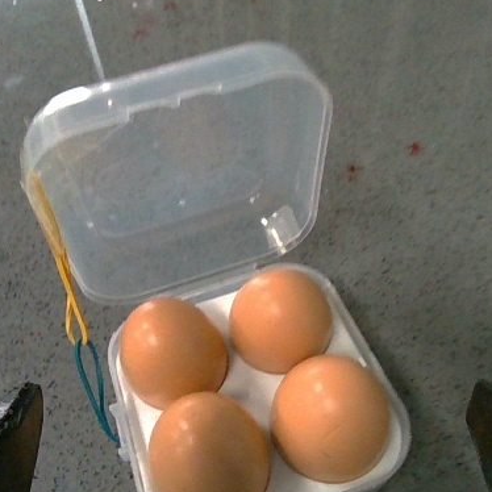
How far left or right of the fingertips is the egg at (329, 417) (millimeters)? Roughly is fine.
34 to the right

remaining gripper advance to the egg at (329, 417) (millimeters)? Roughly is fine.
52

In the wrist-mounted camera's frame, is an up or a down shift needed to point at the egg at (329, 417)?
down

